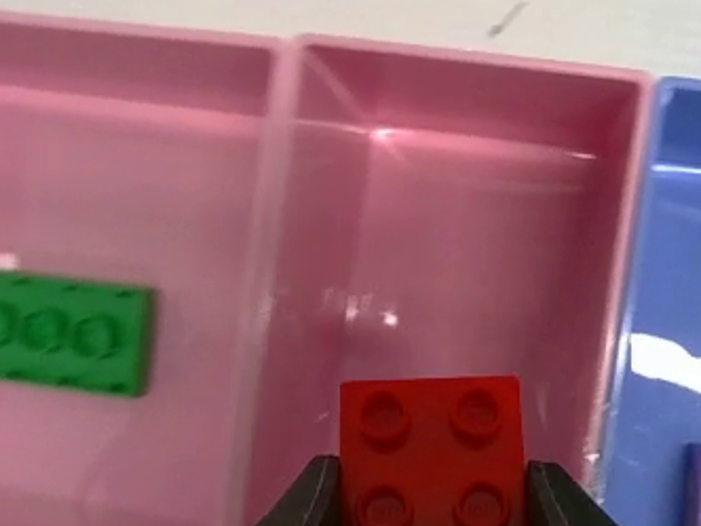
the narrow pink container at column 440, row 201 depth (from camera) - 238 millimetres
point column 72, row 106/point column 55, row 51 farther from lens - point column 72, row 106
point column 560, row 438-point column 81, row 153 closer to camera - point column 560, row 438
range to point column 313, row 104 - 191 millimetres
